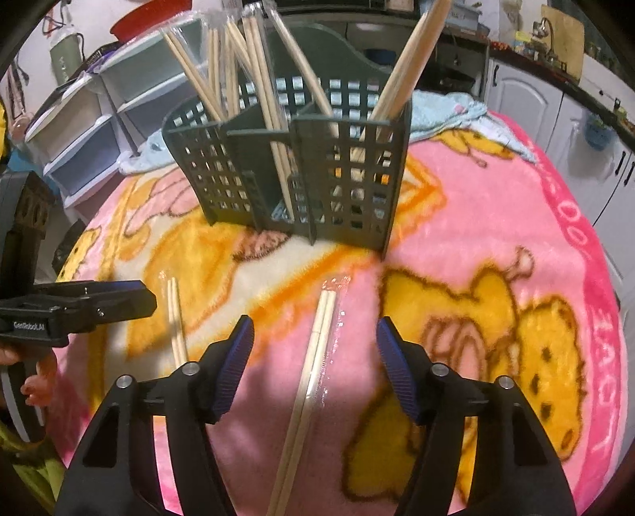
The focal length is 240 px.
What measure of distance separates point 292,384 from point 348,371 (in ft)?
0.115

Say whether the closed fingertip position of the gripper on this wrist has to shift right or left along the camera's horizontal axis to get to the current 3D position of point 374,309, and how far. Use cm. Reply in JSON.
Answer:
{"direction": "right", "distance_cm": 3.8}

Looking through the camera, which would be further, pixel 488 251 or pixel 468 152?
pixel 468 152

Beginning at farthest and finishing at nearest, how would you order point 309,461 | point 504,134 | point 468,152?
1. point 504,134
2. point 468,152
3. point 309,461

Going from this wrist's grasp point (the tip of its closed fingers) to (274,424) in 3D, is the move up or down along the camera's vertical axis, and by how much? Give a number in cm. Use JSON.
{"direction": "down", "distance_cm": 6.2}

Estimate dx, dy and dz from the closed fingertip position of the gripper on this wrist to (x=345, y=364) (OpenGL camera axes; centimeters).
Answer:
(1.7, -2.7, -1.1)

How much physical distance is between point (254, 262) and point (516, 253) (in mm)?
223

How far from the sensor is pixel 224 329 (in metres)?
0.161

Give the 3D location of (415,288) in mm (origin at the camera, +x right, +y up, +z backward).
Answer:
(71, -20, -163)

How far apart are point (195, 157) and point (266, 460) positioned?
21.6 cm

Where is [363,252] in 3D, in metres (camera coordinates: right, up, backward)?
(0.037, 0.006, -0.186)

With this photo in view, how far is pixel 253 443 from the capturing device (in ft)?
0.373

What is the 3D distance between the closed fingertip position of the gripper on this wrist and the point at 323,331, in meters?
0.023

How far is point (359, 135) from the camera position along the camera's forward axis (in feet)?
0.383

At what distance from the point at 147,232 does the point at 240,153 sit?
0.590 feet

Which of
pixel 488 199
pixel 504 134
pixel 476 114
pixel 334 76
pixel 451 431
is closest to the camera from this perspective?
pixel 451 431

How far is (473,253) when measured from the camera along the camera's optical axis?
0.168 metres

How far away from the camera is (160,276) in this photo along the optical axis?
0.196 metres

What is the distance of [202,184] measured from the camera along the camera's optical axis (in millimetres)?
186

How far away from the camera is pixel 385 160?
0.124m

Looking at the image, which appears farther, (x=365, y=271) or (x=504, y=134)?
(x=504, y=134)

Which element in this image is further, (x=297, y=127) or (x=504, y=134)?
(x=504, y=134)

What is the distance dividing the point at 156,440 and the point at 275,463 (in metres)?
0.092

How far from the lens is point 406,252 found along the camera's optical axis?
18.1 centimetres

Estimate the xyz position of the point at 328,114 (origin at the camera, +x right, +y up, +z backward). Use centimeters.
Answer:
(0.9, 9.5, -13.8)

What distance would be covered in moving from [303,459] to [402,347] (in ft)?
0.302

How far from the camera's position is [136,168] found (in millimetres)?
338
